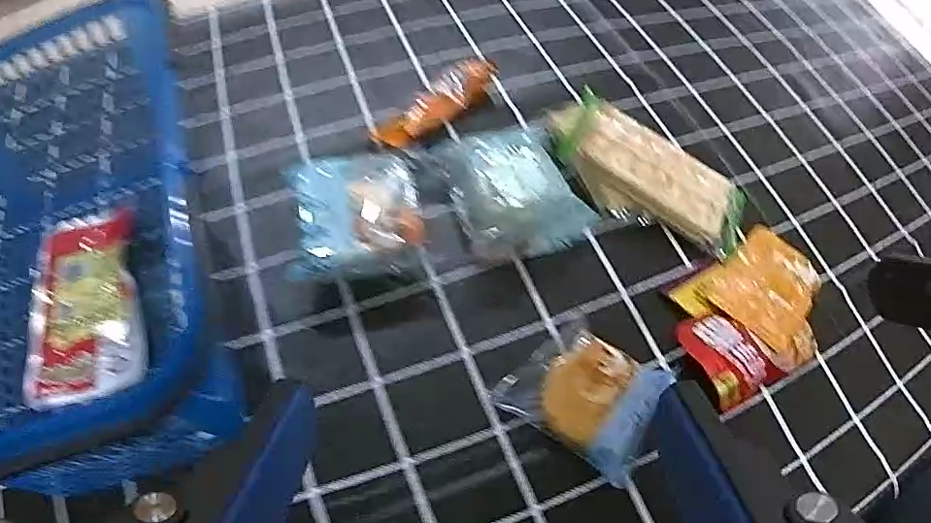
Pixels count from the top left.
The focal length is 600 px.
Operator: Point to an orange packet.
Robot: x=433, y=103
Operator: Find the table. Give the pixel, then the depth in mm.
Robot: x=812, y=84, 453mm
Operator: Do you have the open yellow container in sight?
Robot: No
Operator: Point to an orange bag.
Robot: x=764, y=286
